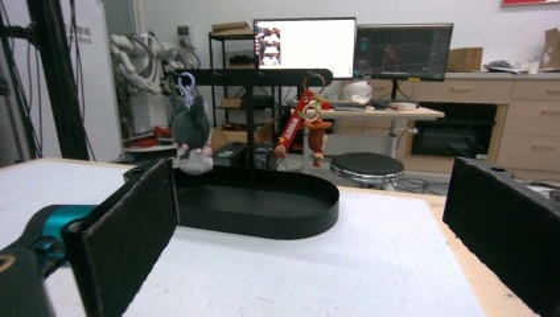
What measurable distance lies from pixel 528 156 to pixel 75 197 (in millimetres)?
2899

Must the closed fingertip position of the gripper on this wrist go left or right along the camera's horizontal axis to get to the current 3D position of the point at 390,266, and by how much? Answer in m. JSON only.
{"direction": "right", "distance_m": 0.104}

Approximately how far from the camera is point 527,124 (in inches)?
86.20

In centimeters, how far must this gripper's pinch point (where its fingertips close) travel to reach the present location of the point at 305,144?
184.9

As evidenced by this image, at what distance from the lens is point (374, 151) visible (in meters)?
1.987

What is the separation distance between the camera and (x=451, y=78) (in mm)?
2267

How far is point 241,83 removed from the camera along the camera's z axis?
1.375ft

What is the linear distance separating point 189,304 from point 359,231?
0.213m

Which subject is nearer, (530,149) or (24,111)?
(24,111)

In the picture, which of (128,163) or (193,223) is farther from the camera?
(128,163)

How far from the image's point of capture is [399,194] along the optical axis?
1.539 feet

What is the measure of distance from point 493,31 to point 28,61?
3419 millimetres

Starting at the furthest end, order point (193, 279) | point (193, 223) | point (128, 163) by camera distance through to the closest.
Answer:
1. point (128, 163)
2. point (193, 223)
3. point (193, 279)

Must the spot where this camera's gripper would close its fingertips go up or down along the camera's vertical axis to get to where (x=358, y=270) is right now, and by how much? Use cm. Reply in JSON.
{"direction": "down", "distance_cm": 10.6}

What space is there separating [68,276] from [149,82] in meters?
2.758

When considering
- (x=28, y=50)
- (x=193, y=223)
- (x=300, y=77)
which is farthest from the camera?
(x=28, y=50)

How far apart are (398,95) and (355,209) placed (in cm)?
213.4

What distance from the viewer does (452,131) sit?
7.881 ft

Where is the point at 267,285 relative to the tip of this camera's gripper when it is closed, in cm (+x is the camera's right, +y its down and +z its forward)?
(-2.1, 11.2, 15.3)

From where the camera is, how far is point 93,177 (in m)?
0.539

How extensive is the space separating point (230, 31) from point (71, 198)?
2.878 metres

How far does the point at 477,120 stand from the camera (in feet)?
7.600

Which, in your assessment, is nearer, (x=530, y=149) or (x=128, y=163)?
(x=530, y=149)

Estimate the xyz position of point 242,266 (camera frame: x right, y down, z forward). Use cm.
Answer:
(-3.9, 11.1, 29.2)

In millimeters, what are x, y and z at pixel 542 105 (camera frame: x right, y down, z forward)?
(1960, -395, 2135)

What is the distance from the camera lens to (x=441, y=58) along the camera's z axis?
165.7cm

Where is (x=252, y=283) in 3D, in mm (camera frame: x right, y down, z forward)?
(-26, 118, 269)
